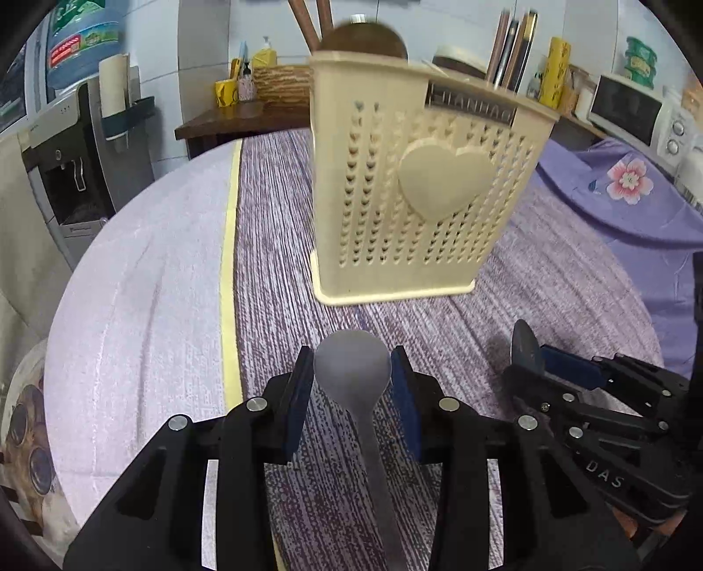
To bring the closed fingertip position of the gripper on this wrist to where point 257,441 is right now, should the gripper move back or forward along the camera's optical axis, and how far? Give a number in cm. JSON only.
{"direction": "back", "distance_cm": 6.8}

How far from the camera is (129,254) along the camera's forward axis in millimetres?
206

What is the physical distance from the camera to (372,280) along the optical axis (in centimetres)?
18.3

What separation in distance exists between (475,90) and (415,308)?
0.491ft

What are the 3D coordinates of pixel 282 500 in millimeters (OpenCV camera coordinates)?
(-35, 109, 101)

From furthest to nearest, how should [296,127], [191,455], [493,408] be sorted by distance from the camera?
[296,127], [493,408], [191,455]

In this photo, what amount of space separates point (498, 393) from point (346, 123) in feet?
0.590

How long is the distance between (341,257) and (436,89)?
0.355 feet

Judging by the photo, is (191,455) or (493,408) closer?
(191,455)

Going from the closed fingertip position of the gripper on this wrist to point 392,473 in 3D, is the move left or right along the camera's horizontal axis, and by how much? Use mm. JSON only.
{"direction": "right", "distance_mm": 22}

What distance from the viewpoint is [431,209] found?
0.465 ft

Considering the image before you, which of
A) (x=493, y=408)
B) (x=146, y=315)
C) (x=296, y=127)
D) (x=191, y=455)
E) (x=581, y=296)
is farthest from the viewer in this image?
(x=296, y=127)

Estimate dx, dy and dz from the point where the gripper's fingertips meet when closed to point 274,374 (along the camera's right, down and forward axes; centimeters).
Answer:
(-4.6, 1.9, 2.0)

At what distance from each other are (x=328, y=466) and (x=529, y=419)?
0.102m

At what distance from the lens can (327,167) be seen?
11.7 cm

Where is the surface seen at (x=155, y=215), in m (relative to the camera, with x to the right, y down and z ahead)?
(-0.231, -0.081, 0.250)

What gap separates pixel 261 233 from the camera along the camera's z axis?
0.781 ft

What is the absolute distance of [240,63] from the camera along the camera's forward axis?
0.723 m

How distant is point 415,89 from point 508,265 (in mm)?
210

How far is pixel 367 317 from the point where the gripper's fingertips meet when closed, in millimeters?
58

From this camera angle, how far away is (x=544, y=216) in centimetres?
34.0

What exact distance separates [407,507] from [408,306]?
0.448ft

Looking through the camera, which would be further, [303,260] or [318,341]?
[303,260]

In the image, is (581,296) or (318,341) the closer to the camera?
(318,341)

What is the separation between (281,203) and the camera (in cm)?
27.6

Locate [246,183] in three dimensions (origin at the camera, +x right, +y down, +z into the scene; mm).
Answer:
(-130, -125, 302)

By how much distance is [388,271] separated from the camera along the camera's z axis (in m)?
0.179
